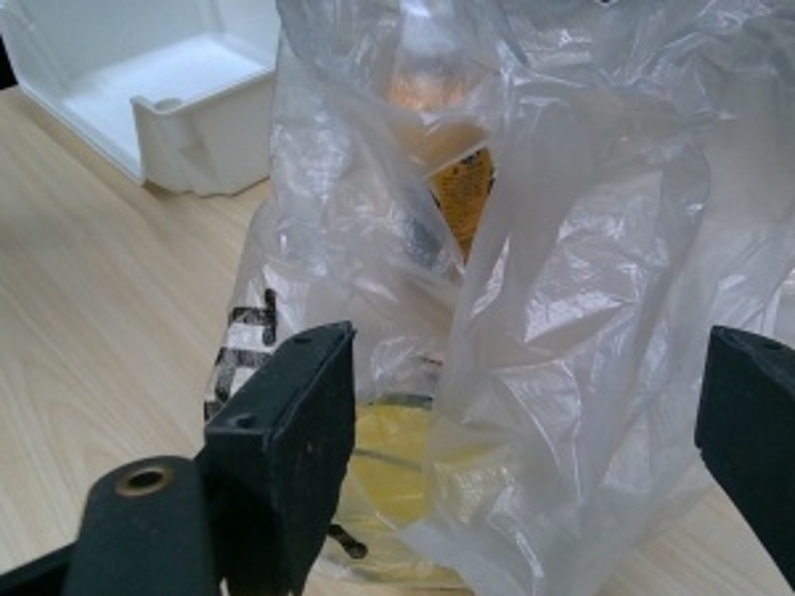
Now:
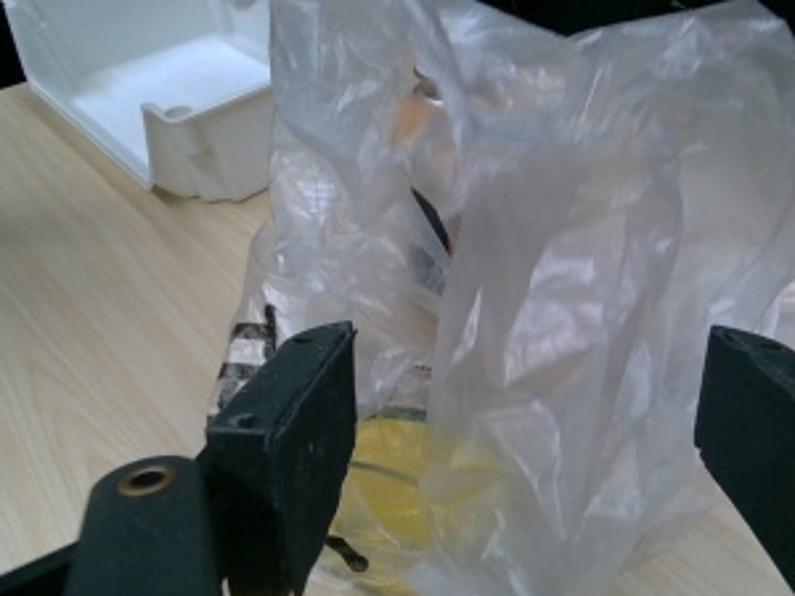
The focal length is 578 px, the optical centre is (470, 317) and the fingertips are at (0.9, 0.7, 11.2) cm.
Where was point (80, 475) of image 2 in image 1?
[78, 466]
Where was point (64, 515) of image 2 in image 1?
[63, 507]
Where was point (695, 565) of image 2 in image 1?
[700, 538]
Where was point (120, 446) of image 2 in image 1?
[117, 437]
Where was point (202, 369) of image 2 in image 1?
[200, 360]
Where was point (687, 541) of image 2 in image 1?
[693, 516]
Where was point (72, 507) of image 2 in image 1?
[71, 500]
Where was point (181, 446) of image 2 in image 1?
[179, 437]
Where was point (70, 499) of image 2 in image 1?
[68, 491]
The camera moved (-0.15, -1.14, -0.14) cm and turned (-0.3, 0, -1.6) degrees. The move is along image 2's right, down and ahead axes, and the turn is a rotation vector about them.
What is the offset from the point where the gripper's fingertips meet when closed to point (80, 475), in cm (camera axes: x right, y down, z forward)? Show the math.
Match in image 1: (78, 466)
Lens distortion: small
Corrected for the turn = (78, 466) rotated by (0.3, 0, 1.6) degrees = (75, 452)
Shift in y = 452 - 475 = -23 px
Pixels from centre = 452 - 317 = 135 px
Depth = (focal length * move down - pixels from centre * move ahead) / shift = (578 * (-1.14) - 135 * (-0.14)) / (-23) = (-658.92 - (-18.9)) / (-23) = -640.02 / (-23) = 27.8 cm
Right of the camera ≈ -19.0 cm
Down from the camera ≈ 7.7 cm
Offset = (right, down, depth) - fingertips = (-19.0, 7.7, 27.8) - (0.9, 0.7, 11.2) = (-19.9, 7.0, 16.6) cm
If I closed now, would that point be between the fingertips? no
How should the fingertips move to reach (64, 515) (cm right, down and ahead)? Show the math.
Match in image 1: (63, 507)
Lens distortion: small
Corrected for the turn = (63, 507) rotated by (0.3, 0, 1.6) degrees = (59, 492)
Shift in y = 492 - 515 = -23 px
Pixels from centre = 492 - 317 = 175 px
Depth = (focal length * move down - pixels from centre * move ahead) / shift = (578 * (-1.14) - 175 * (-0.14)) / (-23) = (-658.92 - (-24.5)) / (-23) = -634.42 / (-23) = 27.6 cm
Right of the camera ≈ -19.6 cm
Down from the camera ≈ 9.6 cm
Offset = (right, down, depth) - fingertips = (-19.6, 9.6, 27.6) - (0.9, 0.7, 11.2) = (-20.5, 8.9, 16.4) cm
If I closed now, would that point be between the fingertips? no
